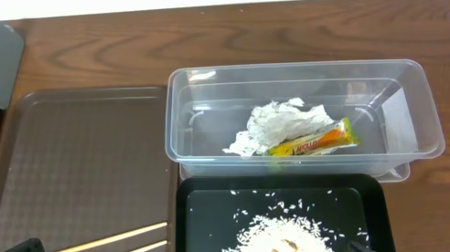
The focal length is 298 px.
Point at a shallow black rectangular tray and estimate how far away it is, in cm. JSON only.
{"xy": [201, 214], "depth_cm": 43.0}
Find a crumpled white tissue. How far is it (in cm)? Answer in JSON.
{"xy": [283, 123], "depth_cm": 43.8}
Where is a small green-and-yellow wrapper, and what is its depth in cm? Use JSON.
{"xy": [315, 140], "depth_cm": 42.4}
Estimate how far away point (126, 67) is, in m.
0.534
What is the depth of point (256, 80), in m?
0.413
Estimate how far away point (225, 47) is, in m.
0.526
